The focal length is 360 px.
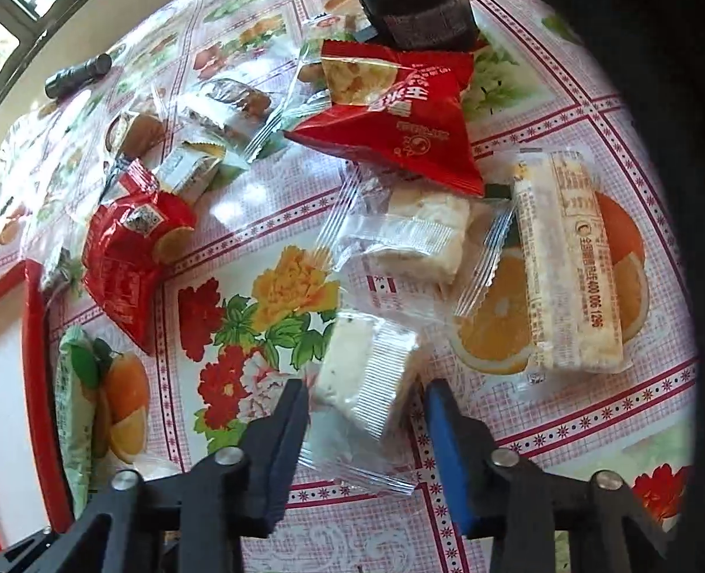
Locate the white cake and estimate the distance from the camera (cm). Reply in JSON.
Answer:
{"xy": [363, 377], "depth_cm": 11.4}

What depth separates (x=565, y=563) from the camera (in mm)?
87

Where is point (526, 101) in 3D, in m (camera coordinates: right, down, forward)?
(0.082, -0.090, 0.142)

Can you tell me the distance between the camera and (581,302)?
0.099 m

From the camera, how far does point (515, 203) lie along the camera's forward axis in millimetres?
128

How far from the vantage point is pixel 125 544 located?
4.3 cm

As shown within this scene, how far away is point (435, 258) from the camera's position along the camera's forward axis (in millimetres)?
120

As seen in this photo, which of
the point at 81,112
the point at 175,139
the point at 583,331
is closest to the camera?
the point at 583,331

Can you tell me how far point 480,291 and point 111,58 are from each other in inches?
22.17

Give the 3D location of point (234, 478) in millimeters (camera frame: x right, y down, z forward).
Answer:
(-26, 42, 68)

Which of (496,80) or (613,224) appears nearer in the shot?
(613,224)

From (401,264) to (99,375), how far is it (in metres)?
0.195

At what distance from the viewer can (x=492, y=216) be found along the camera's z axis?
0.430 ft

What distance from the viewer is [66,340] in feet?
0.512

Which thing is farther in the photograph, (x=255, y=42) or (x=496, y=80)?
(x=255, y=42)

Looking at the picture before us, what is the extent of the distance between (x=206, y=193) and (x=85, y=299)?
12.4 centimetres

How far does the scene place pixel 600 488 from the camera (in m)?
0.056

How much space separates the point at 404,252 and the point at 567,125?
101 mm
